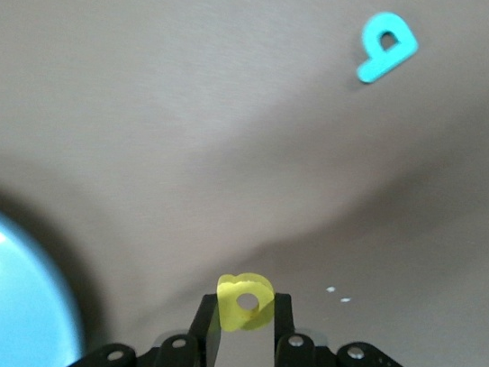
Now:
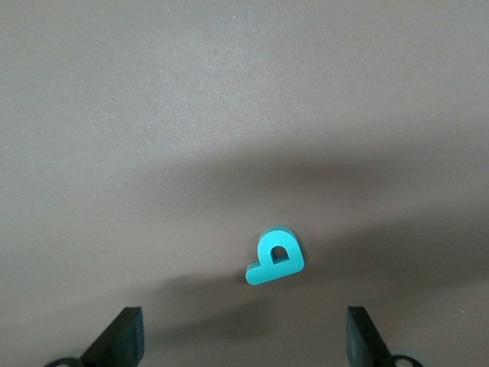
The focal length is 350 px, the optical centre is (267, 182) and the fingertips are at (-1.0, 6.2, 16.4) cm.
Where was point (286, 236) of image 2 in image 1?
[391, 18]
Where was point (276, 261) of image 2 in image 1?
[388, 50]
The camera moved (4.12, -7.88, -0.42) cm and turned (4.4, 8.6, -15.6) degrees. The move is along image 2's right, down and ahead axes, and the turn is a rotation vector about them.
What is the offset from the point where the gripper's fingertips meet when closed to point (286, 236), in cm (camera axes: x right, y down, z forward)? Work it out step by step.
Match in image 1: (391, 18)
Lens distortion: small
Without the rotation = (391, 18) rotated by (-4.4, -8.6, 15.6) degrees = (365, 85)
Parallax in y = 85 - 236 = -151 px
Pixels from centre = 85 - 182 = -97 px
Depth = (focal length * move down - pixels from centre * move ahead) / parallax = (350 * (-7.88) - (-97) * (-0.42)) / (-151) = (-2758 - 40.74) / (-151) = -2798.74 / (-151) = 18.5 cm
Right of the camera = (x - centre x) * depth / focal length = (286 - 267) * 18.5 / 350 = 1.0 cm
Down from the camera = (y - centre y) * depth / focal length = (236 - 182) * 18.5 / 350 = 2.9 cm
From the fingertips = (right, down, depth) - fingertips = (1.0, 2.9, 18.5) - (-1.0, 6.2, 16.4) = (2.0, -3.3, 2.1) cm
Between the fingers? no
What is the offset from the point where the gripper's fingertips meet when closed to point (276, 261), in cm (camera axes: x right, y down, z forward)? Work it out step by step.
Match in image 1: (388, 50)
Lens distortion: small
Without the rotation = (388, 50) rotated by (-4.4, -8.6, 15.6) degrees = (355, 112)
Parallax in y = 112 - 261 = -149 px
Pixels from centre = 112 - 182 = -70 px
Depth = (focal length * move down - pixels from centre * move ahead) / parallax = (350 * (-7.88) - (-70) * (-0.42)) / (-149) = (-2758 - 29.4) / (-149) = -2787.4 / (-149) = 18.7 cm
Right of the camera = (x - centre x) * depth / focal length = (276 - 267) * 18.7 / 350 = 0.5 cm
Down from the camera = (y - centre y) * depth / focal length = (261 - 182) * 18.7 / 350 = 4.2 cm
From the fingertips = (right, down, depth) - fingertips = (0.5, 4.2, 18.7) - (-1.0, 6.2, 16.4) = (1.5, -2.0, 2.3) cm
Between the fingers? no
